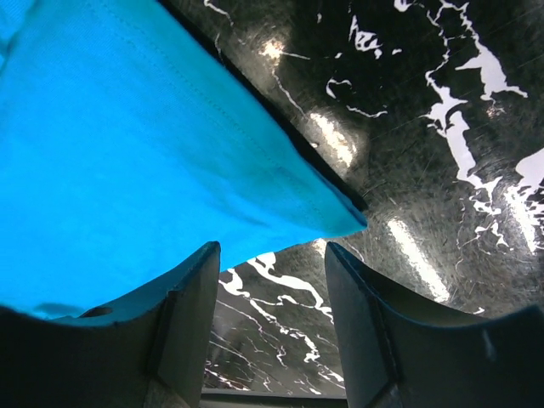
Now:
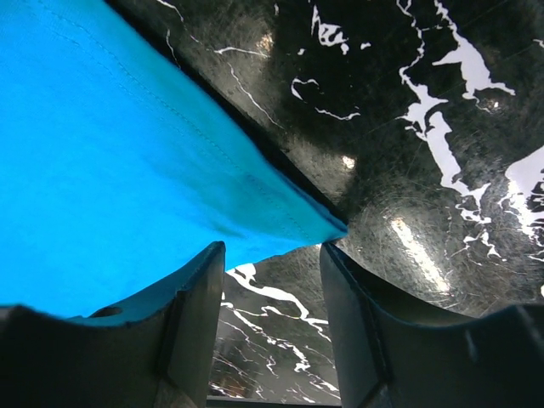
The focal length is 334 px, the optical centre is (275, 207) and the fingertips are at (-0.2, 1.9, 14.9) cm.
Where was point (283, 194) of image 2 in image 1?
[311, 185]
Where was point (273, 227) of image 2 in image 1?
[298, 217]
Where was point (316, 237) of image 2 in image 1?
[337, 228]
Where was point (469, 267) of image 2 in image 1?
[479, 256]
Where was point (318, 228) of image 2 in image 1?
[339, 218]
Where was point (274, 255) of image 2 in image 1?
[295, 244]
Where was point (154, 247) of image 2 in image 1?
[178, 237]
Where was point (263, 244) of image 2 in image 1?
[286, 233]
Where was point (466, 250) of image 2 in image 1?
[476, 239]
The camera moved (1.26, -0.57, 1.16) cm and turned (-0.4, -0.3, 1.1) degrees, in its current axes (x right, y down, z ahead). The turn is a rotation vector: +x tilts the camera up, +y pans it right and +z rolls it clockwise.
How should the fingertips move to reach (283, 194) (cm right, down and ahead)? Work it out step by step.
Same point in image 1: (311, 185)
Lens distortion: small
Corrected for the turn = (311, 185) rotated by (0.4, 0.3, -1.1) degrees = (312, 182)
Shift in x = 312 - 283 = 29 px
Pixels from centre = 312 - 275 = 37 px
Depth = (focal length × move right - pixels from centre × move ahead) / shift = (334 × 1.26 - 37 × 1.16) / 29 = (420.84 - 42.92) / 29 = 377.92 / 29 = 13.0 cm
Right of the camera = (x - centre x) × depth / focal length = (283 - 275) × 13.0 / 334 = 0.3 cm
Down from the camera = (y - centre y) × depth / focal length = (194 - 207) × 13.0 / 334 = -0.5 cm
From the fingertips = (right, down, depth) - fingertips = (0.3, -0.5, 13.0) - (-0.2, 1.9, 14.9) = (0.5, -2.4, -1.9) cm
Between the fingers? no
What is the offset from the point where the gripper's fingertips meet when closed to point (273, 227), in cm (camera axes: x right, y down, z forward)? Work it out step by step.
Same point in image 1: (298, 217)
Lens distortion: small
Corrected for the turn = (298, 217) rotated by (0.4, 0.3, -1.1) degrees = (300, 214)
Shift in x = 300 - 273 = 27 px
Pixels from centre = 300 - 275 = 25 px
Depth = (focal length × move right - pixels from centre × move ahead) / shift = (334 × 1.26 - 25 × 1.16) / 27 = (420.84 - 29) / 27 = 391.84 / 27 = 14.5 cm
Right of the camera = (x - centre x) × depth / focal length = (273 - 275) × 14.5 / 334 = -0.1 cm
Down from the camera = (y - centre y) × depth / focal length = (227 - 207) × 14.5 / 334 = 0.9 cm
From the fingertips = (right, down, depth) - fingertips = (-0.1, 0.9, 14.5) - (-0.2, 1.9, 14.9) = (0.1, -1.0, -0.4) cm
Between the fingers? maybe
